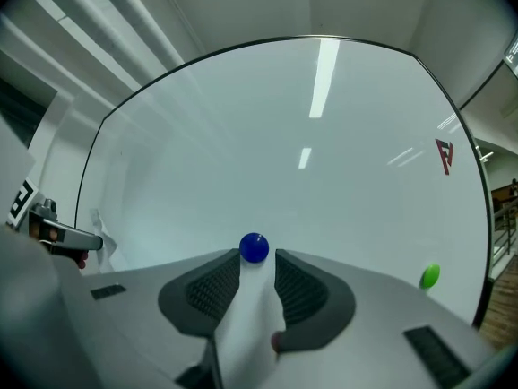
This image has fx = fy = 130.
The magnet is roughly 0.028 m across.
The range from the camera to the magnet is 0.120 m.
